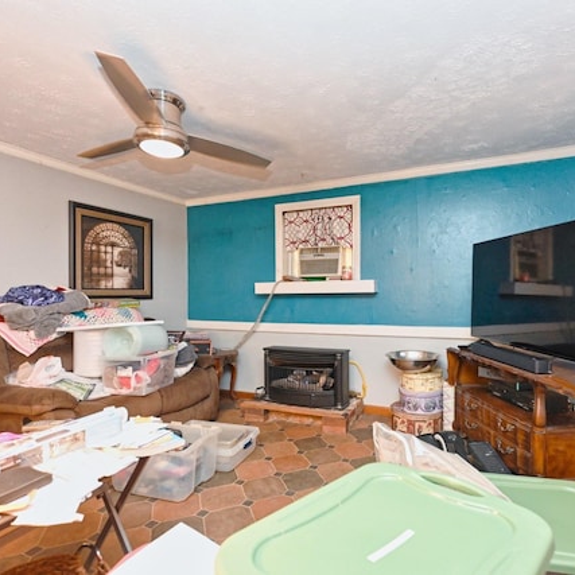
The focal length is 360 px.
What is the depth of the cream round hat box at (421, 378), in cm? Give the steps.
Edges: (399, 384), (442, 378)
Physical size ≈ 35.4 cm
Size in the image = √((442 - 399)² + (384 - 378)²) = 43 px
Distance = focal length × physical size / size in the image = 360 × 35.4 / 43 = 296.4 cm
